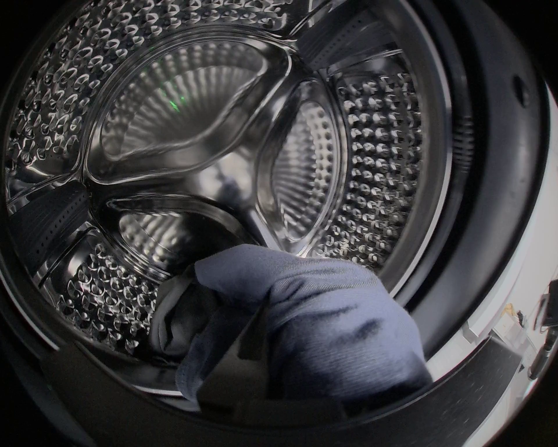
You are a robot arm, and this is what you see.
The surface at column 266, row 144 lies at a distance from the steel drum at column 173, row 116 of about 140 millimetres.
Measured from the camera, the steel drum at column 173, row 116 is 152 millimetres away.
The scene depth at the surface at column 350, row 96 is 208 millimetres.
The depth of the surface at column 308, row 228 is 366 millimetres.
As far as I can tell, the surface at column 184, row 164 is 183 millimetres from the camera.
The surface at column 266, row 144 lies at roughly 214 millimetres from the camera.
From the viewpoint of this photo, the surface at column 208, row 115 is 168 millimetres away.
